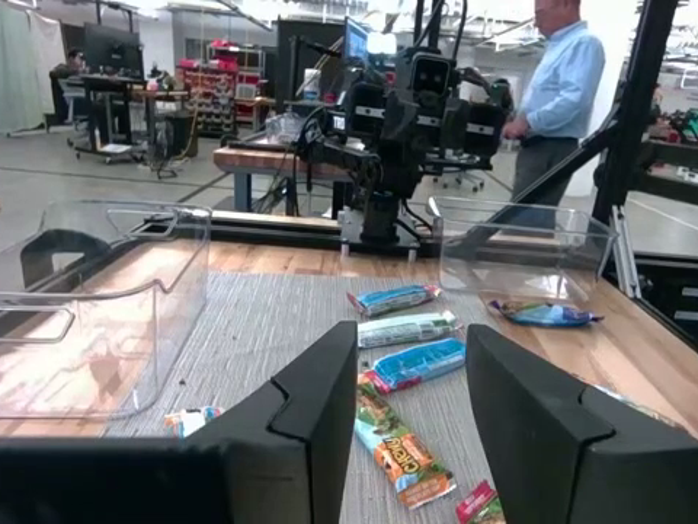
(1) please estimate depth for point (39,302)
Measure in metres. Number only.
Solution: 0.33
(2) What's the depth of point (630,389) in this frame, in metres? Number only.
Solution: 0.42
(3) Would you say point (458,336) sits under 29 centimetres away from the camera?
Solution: no
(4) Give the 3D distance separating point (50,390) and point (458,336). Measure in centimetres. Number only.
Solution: 37
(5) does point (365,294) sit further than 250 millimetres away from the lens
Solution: yes
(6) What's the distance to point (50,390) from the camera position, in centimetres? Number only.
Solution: 36
